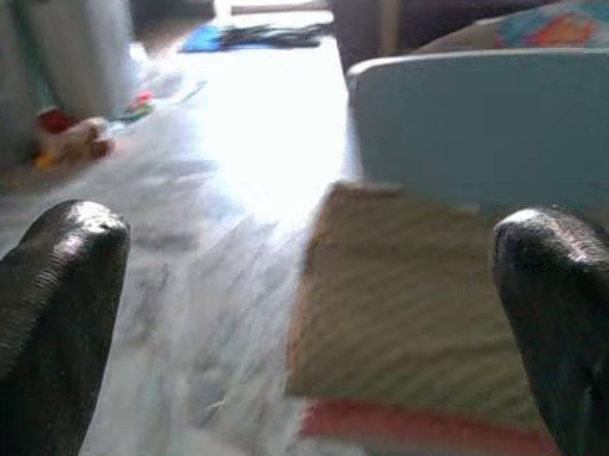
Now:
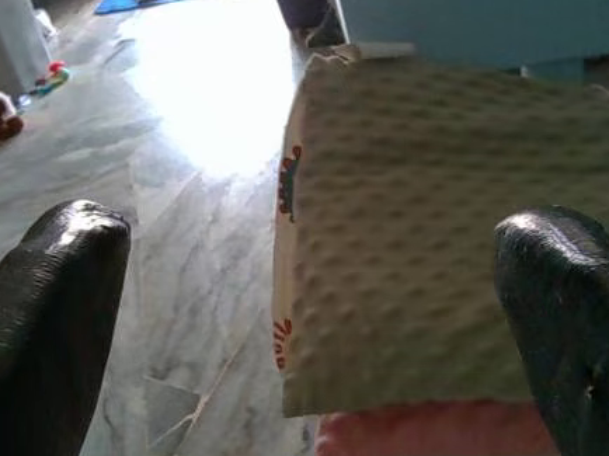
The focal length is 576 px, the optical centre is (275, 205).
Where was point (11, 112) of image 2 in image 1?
[104, 136]
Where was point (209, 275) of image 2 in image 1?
[249, 299]
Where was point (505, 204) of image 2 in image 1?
[438, 293]
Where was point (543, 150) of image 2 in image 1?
[468, 263]
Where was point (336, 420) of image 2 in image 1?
[311, 406]
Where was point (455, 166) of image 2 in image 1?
[412, 264]
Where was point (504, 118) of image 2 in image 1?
[449, 239]
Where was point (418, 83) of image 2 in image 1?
[399, 208]
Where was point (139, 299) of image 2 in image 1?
[192, 308]
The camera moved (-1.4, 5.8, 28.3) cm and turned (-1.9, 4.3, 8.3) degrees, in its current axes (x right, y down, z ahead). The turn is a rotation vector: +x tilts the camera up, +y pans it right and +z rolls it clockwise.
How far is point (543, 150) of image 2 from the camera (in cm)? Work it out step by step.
Same point in image 1: (468, 263)
Lens distortion: small
With the camera's turn undone = (468, 263) rotated by (1.9, -4.3, -8.3) degrees = (426, 218)
Parallax in x = 426 - 543 = -117 px
Pixels from centre = 426 - 275 = 151 px
Depth = (focal length * move right - pixels from centre * move ahead) / parallax = (576 * (-1.4) - 151 * 28.3) / (-117) = (-806.4 - 4273.3) / (-117) = -5079.7 / (-117) = 43.4 cm
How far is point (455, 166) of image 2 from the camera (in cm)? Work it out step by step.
Same point in image 1: (412, 264)
Lens distortion: small
With the camera's turn undone = (412, 264) rotated by (1.9, -4.3, -8.3) degrees = (372, 227)
Parallax in x = 372 - 455 = -83 px
Pixels from centre = 372 - 275 = 97 px
Depth = (focal length * move right - pixels from centre * move ahead) / parallax = (576 * (-1.4) - 97 * 28.3) / (-83) = (-806.4 - 2745.1) / (-83) = -3551.5 / (-83) = 42.8 cm
